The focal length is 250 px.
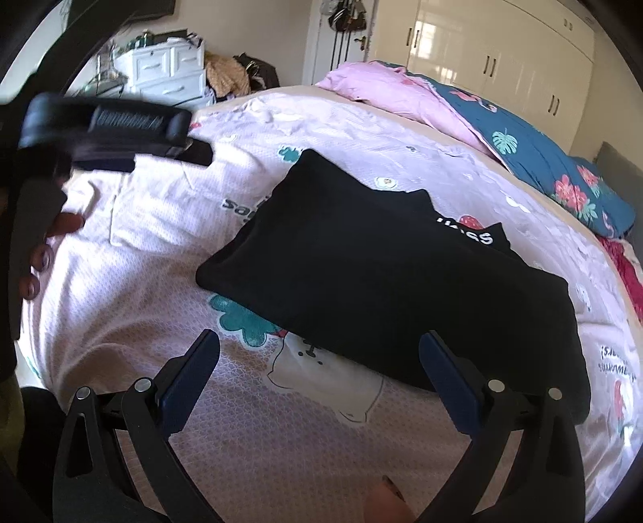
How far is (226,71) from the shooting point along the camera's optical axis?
1.224 m

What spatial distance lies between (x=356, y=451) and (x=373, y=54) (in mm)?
2955

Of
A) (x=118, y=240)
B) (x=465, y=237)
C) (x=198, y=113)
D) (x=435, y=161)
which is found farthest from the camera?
(x=198, y=113)

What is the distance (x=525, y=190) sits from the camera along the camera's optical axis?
0.600 meters

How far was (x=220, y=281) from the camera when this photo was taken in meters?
0.179

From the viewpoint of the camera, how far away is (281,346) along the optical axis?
0.165 meters

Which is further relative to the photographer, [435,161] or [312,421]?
[435,161]

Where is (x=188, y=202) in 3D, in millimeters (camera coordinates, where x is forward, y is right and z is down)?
(264, -159, -75)

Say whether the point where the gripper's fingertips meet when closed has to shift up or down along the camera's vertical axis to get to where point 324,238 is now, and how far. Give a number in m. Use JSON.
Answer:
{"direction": "up", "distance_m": 0.061}

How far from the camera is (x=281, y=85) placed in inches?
97.13

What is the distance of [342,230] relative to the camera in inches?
9.54

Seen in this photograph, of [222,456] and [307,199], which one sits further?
[307,199]

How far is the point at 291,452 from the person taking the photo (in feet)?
0.370

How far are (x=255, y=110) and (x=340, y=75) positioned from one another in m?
0.692

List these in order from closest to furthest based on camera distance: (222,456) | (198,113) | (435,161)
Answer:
(222,456) → (435,161) → (198,113)

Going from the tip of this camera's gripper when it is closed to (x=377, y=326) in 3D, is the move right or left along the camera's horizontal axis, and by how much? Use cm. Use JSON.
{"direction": "right", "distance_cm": 4.2}

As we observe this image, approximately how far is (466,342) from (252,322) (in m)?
0.172

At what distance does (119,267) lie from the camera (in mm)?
177

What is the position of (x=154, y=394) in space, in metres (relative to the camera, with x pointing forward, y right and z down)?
(0.059, -0.054, 0.043)

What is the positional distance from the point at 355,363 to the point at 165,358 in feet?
0.436

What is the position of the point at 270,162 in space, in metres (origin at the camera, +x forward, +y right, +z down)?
(0.343, -0.073, -0.153)

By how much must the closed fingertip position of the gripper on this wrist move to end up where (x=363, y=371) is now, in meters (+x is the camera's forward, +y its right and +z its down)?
(0.029, 0.029, 0.038)

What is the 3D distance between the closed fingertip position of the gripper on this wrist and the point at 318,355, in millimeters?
43

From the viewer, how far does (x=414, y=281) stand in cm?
20.9

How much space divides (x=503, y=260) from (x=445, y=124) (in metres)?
0.888

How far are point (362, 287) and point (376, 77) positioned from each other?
1166 millimetres

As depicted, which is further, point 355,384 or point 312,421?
point 355,384
